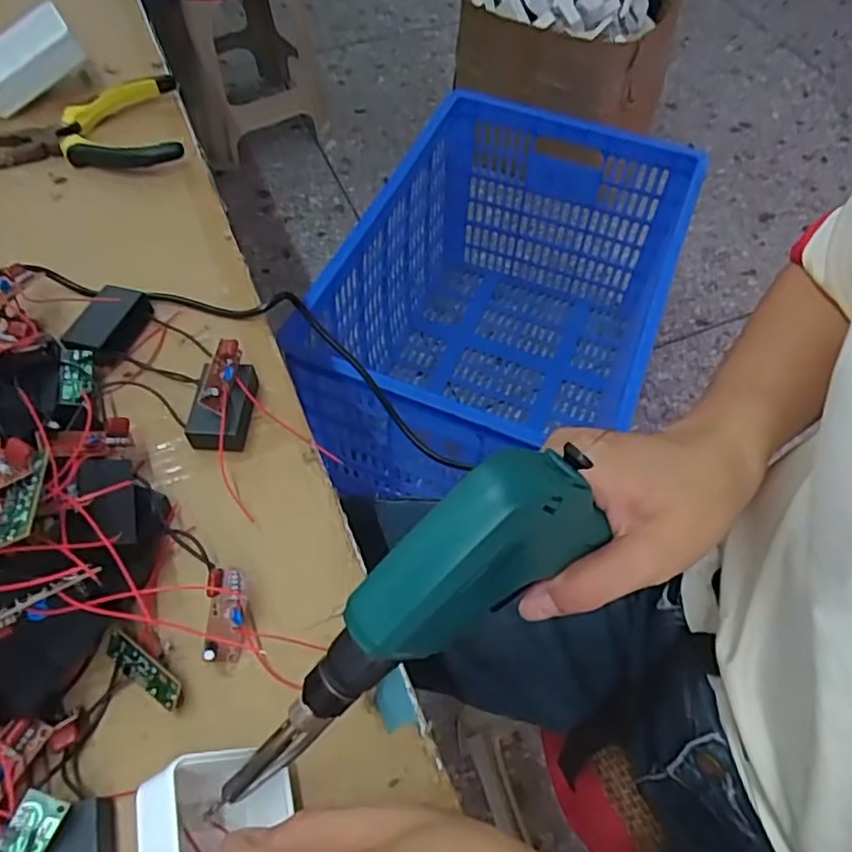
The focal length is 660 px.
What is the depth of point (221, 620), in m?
0.297
